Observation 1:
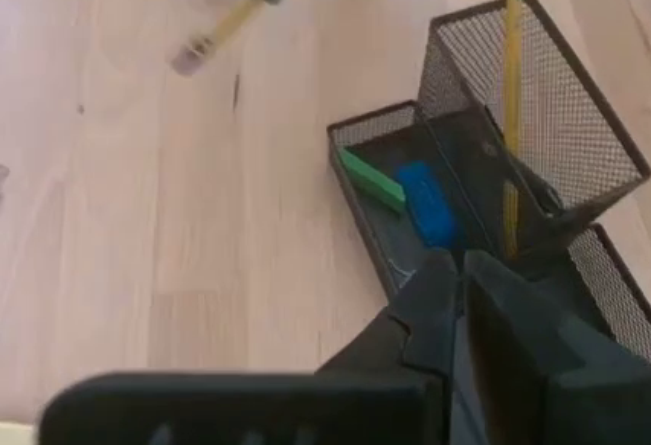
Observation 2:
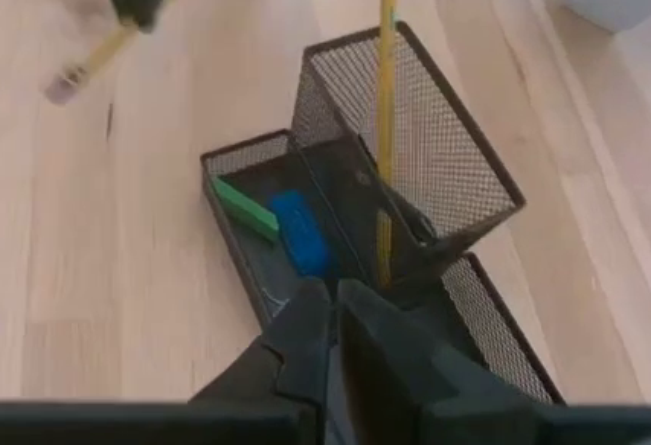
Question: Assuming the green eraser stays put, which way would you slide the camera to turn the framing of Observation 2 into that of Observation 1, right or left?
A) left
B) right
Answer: A

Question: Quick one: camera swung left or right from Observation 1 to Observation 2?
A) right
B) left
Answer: A

